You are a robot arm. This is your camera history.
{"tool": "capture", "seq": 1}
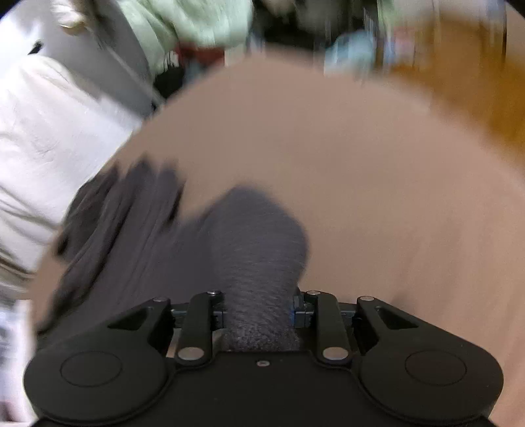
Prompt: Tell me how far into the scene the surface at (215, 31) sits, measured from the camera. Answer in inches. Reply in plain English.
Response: Looks like 26.9 inches.

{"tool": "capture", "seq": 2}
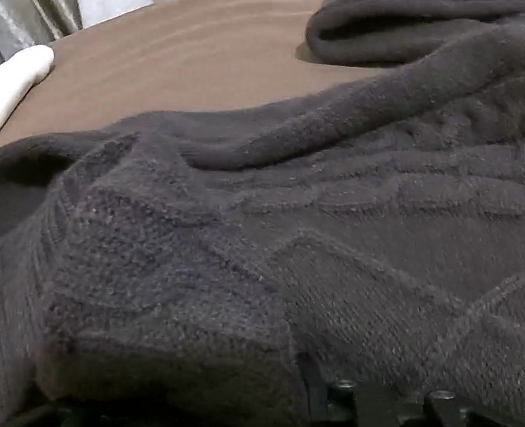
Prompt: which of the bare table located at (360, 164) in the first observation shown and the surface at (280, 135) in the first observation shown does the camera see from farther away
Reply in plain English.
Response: The surface at (280, 135) in the first observation shown, by depth.

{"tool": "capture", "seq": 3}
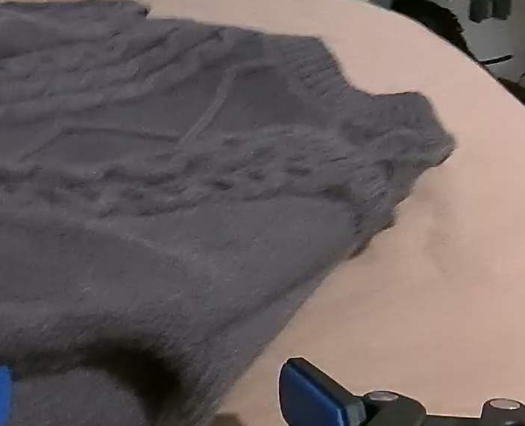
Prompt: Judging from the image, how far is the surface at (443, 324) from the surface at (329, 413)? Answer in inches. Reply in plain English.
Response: approx 5.6 inches

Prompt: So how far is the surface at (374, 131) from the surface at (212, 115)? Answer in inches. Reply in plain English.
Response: Straight line: 3.5 inches.

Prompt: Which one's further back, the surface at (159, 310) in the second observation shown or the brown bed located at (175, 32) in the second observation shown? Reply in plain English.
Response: The brown bed located at (175, 32) in the second observation shown is the farther one.

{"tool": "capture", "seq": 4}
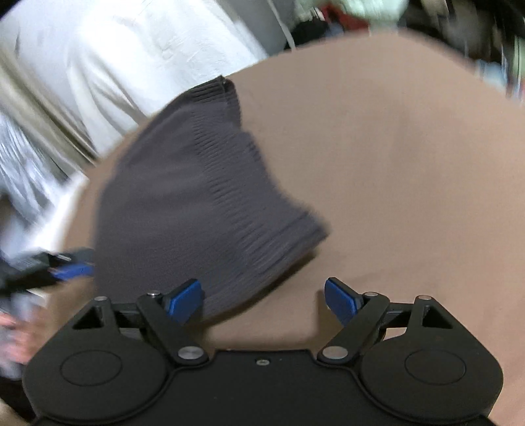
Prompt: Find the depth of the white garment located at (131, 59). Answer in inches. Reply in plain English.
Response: 22.9 inches.

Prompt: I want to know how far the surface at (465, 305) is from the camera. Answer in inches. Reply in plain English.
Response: It's roughly 4.4 inches from the lens.

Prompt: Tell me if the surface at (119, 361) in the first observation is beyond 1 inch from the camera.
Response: Yes.

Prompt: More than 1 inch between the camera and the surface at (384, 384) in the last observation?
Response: Yes.

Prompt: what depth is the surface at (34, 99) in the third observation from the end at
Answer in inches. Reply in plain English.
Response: I'd estimate 16.9 inches.

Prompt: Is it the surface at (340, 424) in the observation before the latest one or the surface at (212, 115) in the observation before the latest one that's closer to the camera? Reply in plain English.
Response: That's the surface at (340, 424) in the observation before the latest one.

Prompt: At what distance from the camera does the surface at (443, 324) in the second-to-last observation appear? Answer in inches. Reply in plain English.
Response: 9.0 inches from the camera.

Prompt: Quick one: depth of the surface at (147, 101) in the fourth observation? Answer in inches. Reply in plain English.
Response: The depth is 27.0 inches.

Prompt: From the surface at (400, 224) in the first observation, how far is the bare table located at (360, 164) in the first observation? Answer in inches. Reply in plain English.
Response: About 3.1 inches, straight-line.

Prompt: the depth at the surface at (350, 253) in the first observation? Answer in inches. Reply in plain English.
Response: Maybe 7.3 inches.

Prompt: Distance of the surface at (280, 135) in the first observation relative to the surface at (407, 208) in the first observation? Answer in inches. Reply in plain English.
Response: Around 7.1 inches, point to point.

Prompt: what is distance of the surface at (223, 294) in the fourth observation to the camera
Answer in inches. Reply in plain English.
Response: The surface at (223, 294) in the fourth observation sits about 6.0 inches away.

